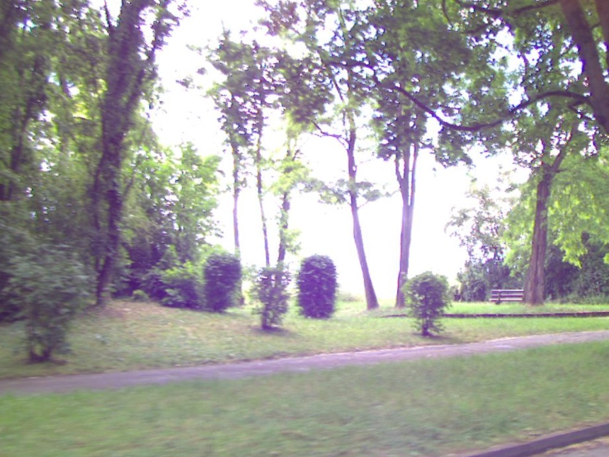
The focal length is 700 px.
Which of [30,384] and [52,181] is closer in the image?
[30,384]

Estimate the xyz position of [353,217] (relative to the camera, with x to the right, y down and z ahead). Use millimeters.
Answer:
(2221, -442, 31986)

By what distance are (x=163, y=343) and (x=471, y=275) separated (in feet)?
134

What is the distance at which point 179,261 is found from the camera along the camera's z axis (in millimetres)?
20646

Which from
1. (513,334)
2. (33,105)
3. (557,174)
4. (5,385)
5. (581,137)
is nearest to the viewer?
(5,385)

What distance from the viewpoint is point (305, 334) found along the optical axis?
49.1ft

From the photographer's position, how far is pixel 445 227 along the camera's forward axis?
50907 mm

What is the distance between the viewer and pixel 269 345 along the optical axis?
13.3m

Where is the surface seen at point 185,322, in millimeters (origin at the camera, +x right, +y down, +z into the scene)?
(-2665, 2028, 15707)

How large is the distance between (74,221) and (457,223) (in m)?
38.1

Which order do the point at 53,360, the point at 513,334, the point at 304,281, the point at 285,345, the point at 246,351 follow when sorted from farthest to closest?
the point at 304,281 > the point at 513,334 > the point at 285,345 > the point at 246,351 > the point at 53,360

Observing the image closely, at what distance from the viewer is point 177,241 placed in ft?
73.0

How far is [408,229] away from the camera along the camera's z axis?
1215 inches

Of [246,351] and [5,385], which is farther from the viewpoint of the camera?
[246,351]

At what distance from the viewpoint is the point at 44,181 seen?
1905 centimetres

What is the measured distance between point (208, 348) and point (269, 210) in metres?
24.1

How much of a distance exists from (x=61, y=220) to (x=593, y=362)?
42.6ft

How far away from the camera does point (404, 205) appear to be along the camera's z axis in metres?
30.8

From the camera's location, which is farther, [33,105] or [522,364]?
[33,105]

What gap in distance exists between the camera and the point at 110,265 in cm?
1709

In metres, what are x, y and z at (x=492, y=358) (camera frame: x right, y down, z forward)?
(2.78, 1.86, 10.31)

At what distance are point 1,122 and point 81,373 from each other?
386 inches

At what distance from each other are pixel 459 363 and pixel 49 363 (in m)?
6.13
